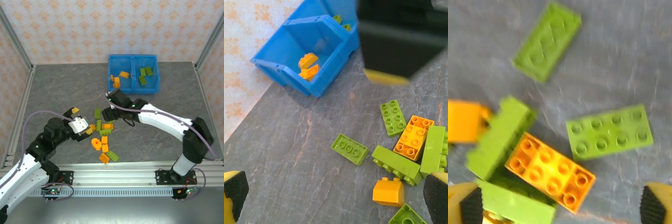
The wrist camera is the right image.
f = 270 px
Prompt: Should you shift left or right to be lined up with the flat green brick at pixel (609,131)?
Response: Right

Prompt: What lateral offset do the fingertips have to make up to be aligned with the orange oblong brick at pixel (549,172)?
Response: Left 0.3 inches

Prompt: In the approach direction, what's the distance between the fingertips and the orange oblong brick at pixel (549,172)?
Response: Around 3.6 inches

